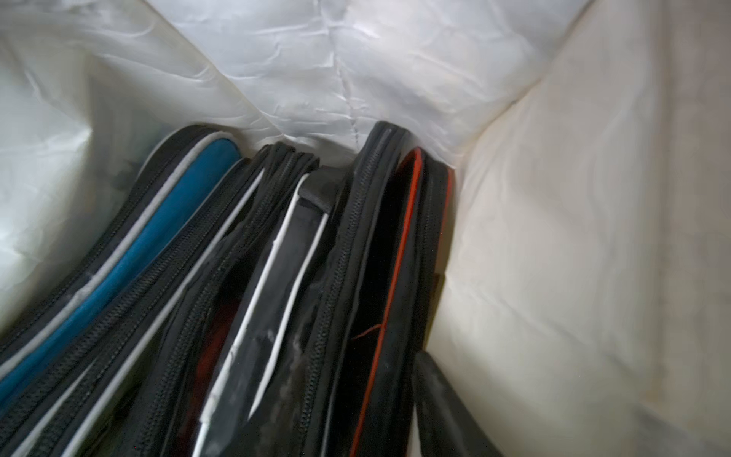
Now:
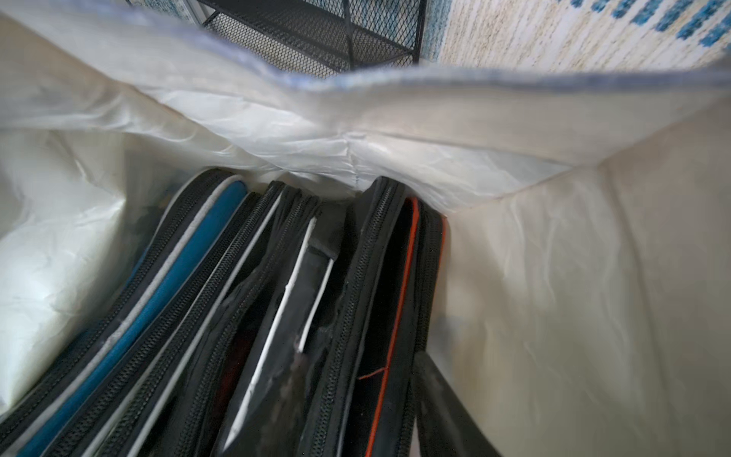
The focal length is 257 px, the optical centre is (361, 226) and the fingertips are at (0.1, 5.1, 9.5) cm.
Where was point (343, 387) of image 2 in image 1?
[334, 345]
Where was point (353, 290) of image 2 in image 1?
[346, 238]
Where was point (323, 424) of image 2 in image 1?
[310, 386]
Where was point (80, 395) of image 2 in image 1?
[43, 353]
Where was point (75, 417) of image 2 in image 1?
[37, 377]
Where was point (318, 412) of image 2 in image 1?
[306, 374]
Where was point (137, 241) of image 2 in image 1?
[119, 198]
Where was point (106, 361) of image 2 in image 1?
[73, 317]
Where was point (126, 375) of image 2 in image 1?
[98, 335]
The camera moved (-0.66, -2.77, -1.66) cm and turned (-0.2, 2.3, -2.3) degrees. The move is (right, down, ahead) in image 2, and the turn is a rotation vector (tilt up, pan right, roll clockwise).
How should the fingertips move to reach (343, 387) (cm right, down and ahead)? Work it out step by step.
Same point in image 1: (334, 345)
Lens distortion: small, but non-square pixels can throw off triangulation
Depth by eye ≈ 13.2 cm
Right of the camera ≈ -0.9 cm
Down from the camera ≈ 7.7 cm
Offset = (right, down, depth) - fingertips = (-0.9, 7.7, 13.2) - (0.1, 5.1, 9.5) = (-1.0, 2.6, 3.7) cm
If I closed now, would that point be between the fingertips? no
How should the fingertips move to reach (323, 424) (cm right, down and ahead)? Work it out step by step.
Same point in image 1: (310, 386)
Lens distortion: small, but non-square pixels can throw off triangulation
Depth by eye ≈ 12.6 cm
Right of the camera ≈ -1.9 cm
Down from the camera ≈ 9.0 cm
Offset = (right, down, depth) - fingertips = (-1.9, 9.0, 12.6) - (0.1, 5.1, 9.5) = (-2.0, 3.9, 3.1) cm
If I closed now, would that point be between the fingertips? no
